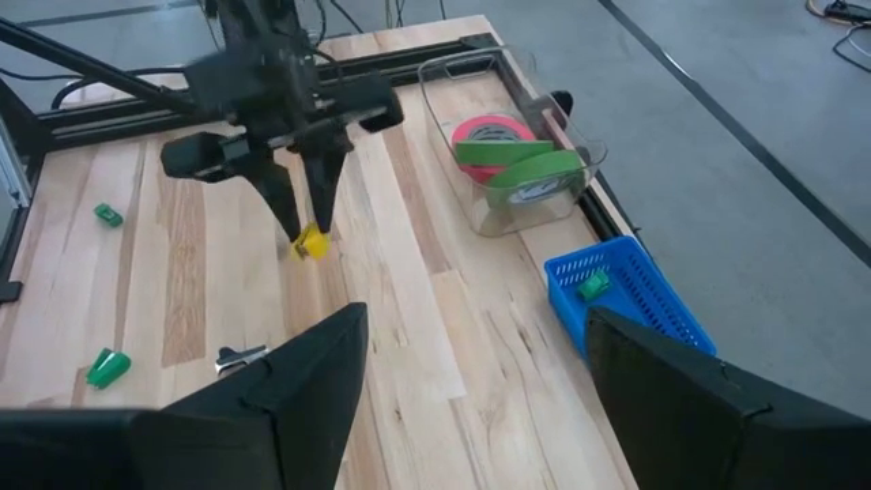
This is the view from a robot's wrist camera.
To line up with the blue slotted plastic basket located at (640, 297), the gripper must shift right.
By my estimate, the blue slotted plastic basket is 50 centimetres from the camera.
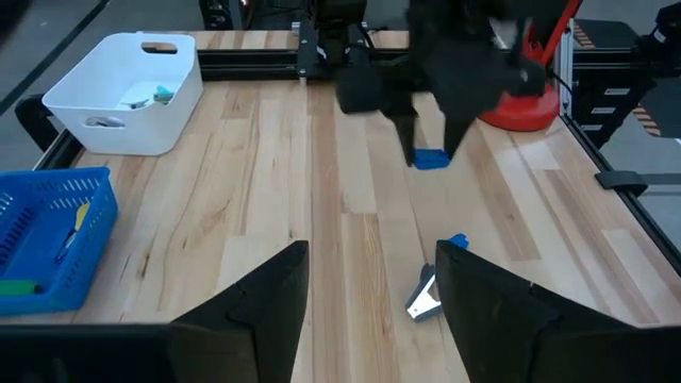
To line up with the blue basket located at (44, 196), the gripper must shift left.
By my estimate, the blue basket is 39 centimetres from the camera.
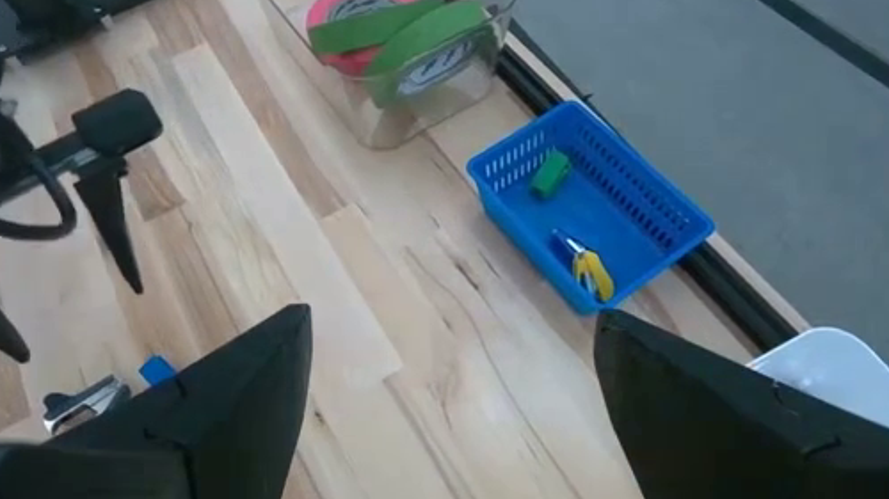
To line up with the blue basket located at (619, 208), the gripper must shift right.
By my estimate, the blue basket is 48 centimetres from the camera.
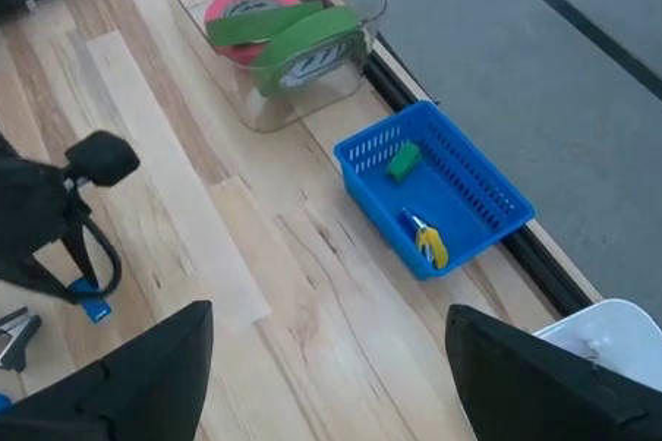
To line up with the blue basket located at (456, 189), the gripper must shift right.
By my estimate, the tape located at (309, 49) is 43 centimetres from the camera.
